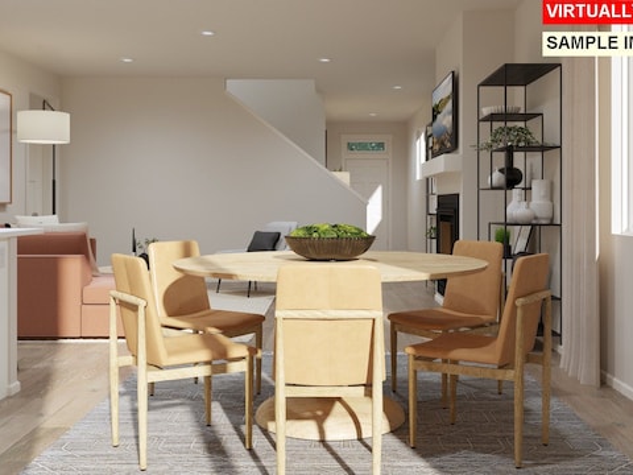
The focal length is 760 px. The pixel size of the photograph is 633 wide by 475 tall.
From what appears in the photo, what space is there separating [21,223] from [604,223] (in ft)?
19.0

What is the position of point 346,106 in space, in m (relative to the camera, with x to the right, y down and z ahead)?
(0.50, -2.20, 12.71)

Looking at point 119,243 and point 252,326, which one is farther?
point 119,243

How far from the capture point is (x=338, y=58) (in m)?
8.72

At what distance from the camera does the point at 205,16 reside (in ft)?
22.3

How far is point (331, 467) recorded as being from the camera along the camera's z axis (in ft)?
9.16

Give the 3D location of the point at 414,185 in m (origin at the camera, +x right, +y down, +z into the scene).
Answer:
(1.80, -0.95, 13.83)

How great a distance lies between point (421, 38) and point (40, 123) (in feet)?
12.5

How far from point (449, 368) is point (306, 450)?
0.65 m

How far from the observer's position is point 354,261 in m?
3.40

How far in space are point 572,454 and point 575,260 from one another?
1.60m

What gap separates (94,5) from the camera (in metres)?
6.41

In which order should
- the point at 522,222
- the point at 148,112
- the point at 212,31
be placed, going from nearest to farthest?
1. the point at 522,222
2. the point at 212,31
3. the point at 148,112

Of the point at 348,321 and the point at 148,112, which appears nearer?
the point at 348,321

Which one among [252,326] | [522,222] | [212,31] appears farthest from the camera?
[212,31]

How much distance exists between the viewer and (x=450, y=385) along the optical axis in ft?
11.1

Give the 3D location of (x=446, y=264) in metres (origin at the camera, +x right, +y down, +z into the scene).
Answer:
(0.56, 0.12, 3.24)

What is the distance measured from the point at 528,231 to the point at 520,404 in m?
3.07

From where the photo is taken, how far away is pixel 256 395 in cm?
385

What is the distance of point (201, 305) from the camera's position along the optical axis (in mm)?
3864

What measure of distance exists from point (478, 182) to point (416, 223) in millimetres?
7567

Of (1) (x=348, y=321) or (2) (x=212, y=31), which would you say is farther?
(2) (x=212, y=31)

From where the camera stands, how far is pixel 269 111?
38.1 feet
